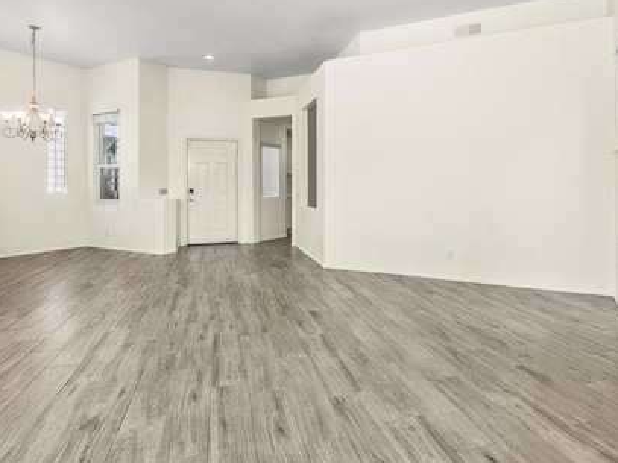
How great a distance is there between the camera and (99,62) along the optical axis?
780 centimetres

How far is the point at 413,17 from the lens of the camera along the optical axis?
5169mm

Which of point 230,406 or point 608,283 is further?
point 608,283

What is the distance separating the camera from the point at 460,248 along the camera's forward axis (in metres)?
4.86

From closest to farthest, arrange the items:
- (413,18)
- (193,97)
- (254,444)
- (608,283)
(254,444) → (608,283) → (413,18) → (193,97)

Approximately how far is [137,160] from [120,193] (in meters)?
0.73

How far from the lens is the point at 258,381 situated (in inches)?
102

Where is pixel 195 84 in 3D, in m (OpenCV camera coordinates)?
(-2.14, -2.86, 8.16)

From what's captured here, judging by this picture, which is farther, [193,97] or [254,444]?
[193,97]

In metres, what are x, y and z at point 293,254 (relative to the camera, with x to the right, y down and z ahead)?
(-0.21, 0.36, 7.27)

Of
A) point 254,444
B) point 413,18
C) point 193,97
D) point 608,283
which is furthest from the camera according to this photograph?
point 193,97

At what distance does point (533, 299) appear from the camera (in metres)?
4.04

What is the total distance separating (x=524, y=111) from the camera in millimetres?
4291

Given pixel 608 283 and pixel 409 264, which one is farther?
pixel 409 264

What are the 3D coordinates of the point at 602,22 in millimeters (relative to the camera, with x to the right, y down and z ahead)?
(2984, -2133, 3764)

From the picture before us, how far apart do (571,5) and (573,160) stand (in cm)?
189

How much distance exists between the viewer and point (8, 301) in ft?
15.5

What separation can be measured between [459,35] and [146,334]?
484 centimetres

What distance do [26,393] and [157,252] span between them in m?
5.26

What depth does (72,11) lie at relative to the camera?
17.8 feet

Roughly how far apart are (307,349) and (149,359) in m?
1.04

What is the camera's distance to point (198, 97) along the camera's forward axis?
8.21 metres

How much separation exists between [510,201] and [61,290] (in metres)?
5.13
